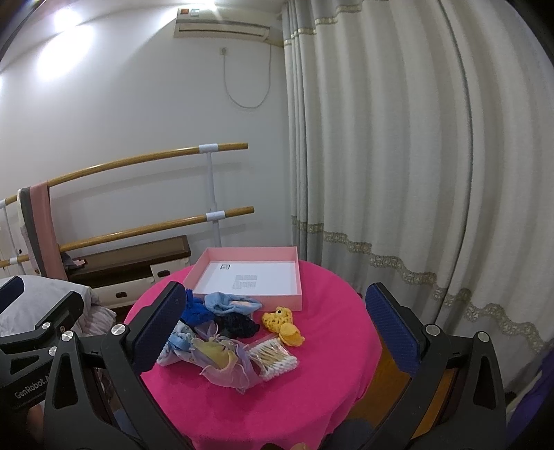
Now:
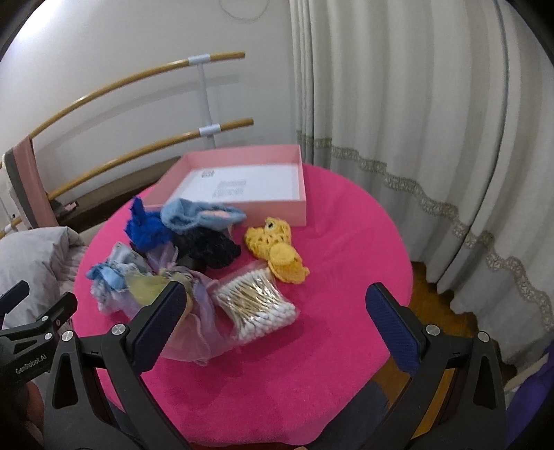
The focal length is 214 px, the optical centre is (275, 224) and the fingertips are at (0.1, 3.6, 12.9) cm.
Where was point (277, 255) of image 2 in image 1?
[285, 329]
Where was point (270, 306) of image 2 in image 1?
[282, 358]
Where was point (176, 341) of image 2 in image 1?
[230, 377]
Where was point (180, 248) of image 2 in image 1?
[219, 324]
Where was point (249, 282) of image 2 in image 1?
[268, 345]
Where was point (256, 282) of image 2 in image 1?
[272, 346]
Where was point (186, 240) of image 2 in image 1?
[222, 319]
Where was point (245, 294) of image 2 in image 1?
[266, 352]
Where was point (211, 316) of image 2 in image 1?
[249, 365]
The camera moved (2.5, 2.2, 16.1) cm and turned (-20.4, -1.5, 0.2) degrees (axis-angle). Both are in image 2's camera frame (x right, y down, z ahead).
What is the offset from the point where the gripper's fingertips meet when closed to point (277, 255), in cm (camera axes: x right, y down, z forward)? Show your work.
Match in image 1: (285, 329)
Lens distortion: small
Without the rotation = (285, 329) rotated by (20.4, 1.5, -0.2) degrees = (290, 246)
Parallax in x = 290 - 277 = 13 px
Pixels from centre = 290 - 275 = 15 px
Depth = (focal length · move right - pixels from centre · move ahead) / parallax = (214 · 2.5 - 15 · 16.1) / 13 = (535 - 241.5) / 13 = 293.5 / 13 = 22.6 cm
Right of the camera = (x - centre x) · depth / focal length = (277 - 275) · 22.6 / 214 = 0.2 cm
Down from the camera = (y - centre y) · depth / focal length = (255 - 224) · 22.6 / 214 = 3.3 cm
Offset = (right, down, depth) - fingertips = (0.2, 3.3, 22.6) - (0.1, 3.6, 12.9) = (0.1, -0.3, 9.7) cm
Would closing now pinch that exact spot? no
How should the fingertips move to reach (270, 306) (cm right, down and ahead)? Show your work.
Match in image 1: (282, 358)
Lens distortion: too large to triangulate
Depth ≈ 19.6 cm
Right of the camera ≈ -0.4 cm
Down from the camera ≈ 7.9 cm
Offset = (right, down, depth) - fingertips = (-0.4, 7.9, 19.6) - (0.1, 3.6, 12.9) = (-0.5, 4.3, 6.7) cm
Would closing now pinch that exact spot? no
